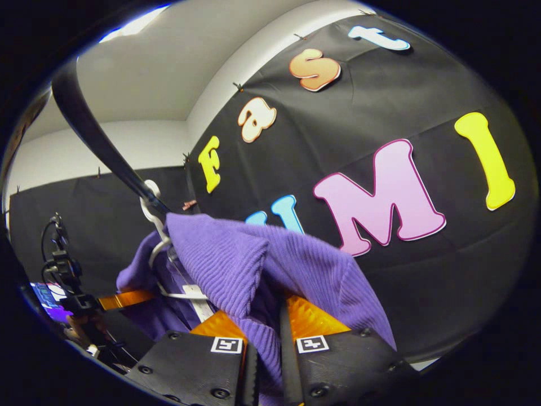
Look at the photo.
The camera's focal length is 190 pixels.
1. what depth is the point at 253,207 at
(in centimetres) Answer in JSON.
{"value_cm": 77.1}
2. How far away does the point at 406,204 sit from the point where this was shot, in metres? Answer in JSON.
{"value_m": 0.355}
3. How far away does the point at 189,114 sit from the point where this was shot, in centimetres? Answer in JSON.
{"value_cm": 207.7}
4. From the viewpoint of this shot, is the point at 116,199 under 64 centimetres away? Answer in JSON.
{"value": false}
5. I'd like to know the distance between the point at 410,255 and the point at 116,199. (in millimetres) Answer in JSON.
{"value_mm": 1699}
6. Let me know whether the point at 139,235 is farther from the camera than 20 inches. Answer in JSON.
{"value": true}
